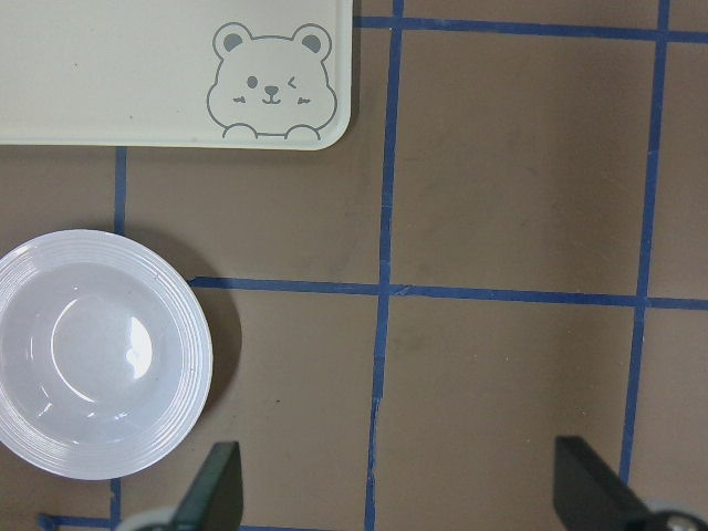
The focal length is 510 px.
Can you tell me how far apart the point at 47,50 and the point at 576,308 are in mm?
538

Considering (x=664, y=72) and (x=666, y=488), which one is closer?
(x=664, y=72)

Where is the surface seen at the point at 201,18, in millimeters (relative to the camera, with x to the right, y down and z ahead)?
(-142, -217, 455)

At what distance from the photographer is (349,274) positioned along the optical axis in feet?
1.558

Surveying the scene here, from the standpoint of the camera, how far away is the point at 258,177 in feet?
1.535

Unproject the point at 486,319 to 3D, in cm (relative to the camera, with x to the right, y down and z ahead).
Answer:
(11.7, 5.3, 47.7)

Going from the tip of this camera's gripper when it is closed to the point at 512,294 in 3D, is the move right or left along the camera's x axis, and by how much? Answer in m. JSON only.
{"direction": "right", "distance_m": 0.131}

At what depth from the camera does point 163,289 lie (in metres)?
0.447

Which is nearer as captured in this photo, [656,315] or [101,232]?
[101,232]

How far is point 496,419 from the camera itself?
0.485 meters

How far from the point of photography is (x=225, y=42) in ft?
1.498

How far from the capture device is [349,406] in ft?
1.589

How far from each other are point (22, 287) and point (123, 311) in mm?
86

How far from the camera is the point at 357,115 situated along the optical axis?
18.24 inches

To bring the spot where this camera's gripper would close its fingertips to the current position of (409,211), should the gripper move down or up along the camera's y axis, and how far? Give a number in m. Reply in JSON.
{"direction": "up", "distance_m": 0.106}

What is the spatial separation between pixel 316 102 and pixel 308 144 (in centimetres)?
3.8

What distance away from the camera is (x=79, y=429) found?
1.543 ft

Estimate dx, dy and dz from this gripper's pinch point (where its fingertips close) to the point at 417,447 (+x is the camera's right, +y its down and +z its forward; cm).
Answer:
(4.3, 11.7, 32.8)

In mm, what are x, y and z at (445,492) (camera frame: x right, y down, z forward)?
(81, 222, 491)

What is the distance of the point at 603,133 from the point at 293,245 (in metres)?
0.300

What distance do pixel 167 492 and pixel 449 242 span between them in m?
0.361

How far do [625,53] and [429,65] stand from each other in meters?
0.176

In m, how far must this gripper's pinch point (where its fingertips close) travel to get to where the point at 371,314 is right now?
0.318

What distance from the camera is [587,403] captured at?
48.3 centimetres
